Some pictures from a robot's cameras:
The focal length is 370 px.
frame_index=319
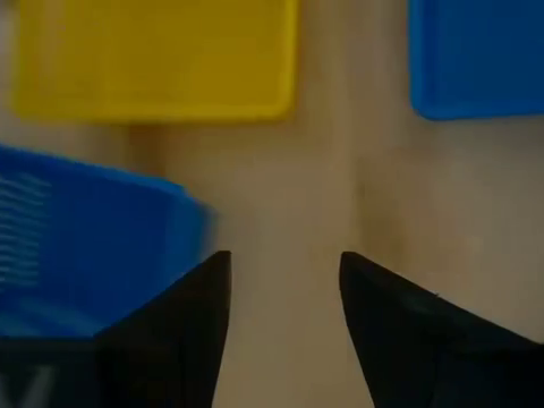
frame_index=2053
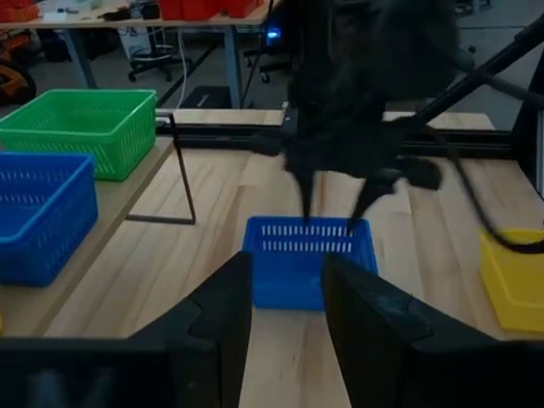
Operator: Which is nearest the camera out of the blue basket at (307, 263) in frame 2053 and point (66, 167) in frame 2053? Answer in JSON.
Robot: {"estimate": "point (66, 167) in frame 2053"}
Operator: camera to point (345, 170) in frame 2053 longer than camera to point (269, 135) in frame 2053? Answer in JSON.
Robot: {"estimate": false}
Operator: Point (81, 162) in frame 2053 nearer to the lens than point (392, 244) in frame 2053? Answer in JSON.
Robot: {"estimate": true}
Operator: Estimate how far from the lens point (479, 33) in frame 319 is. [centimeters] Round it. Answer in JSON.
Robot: {"estimate_cm": 17}
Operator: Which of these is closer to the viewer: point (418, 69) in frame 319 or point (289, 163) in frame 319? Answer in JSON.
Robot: {"estimate": "point (418, 69) in frame 319"}
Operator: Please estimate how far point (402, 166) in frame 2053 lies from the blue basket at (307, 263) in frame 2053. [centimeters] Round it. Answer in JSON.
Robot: {"estimate_cm": 18}
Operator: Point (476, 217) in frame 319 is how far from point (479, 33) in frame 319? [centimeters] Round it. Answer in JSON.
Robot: {"estimate_cm": 8}
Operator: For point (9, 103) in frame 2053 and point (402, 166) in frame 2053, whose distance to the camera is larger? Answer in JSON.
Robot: {"estimate": "point (9, 103) in frame 2053"}
